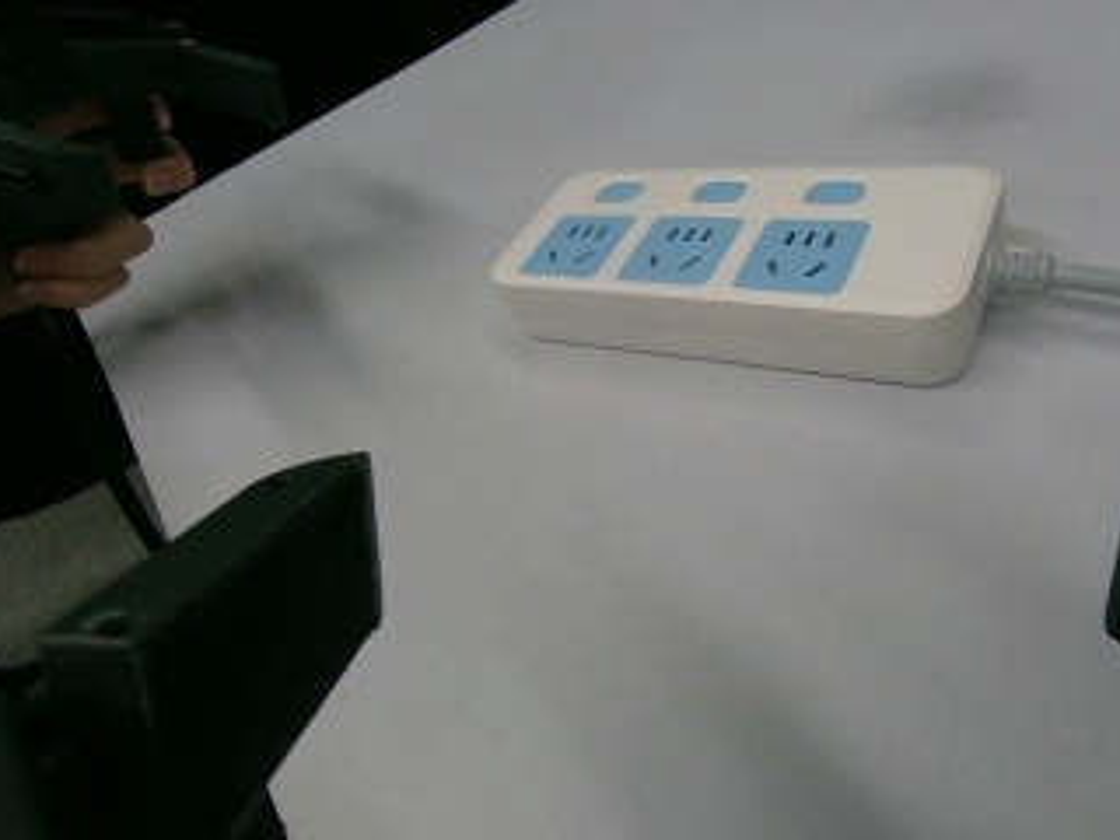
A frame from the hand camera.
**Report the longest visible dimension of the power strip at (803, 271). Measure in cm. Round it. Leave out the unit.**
16

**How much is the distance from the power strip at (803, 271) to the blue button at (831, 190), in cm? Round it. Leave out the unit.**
4

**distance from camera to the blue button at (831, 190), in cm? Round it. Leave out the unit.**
25

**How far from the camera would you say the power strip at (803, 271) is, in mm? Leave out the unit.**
225

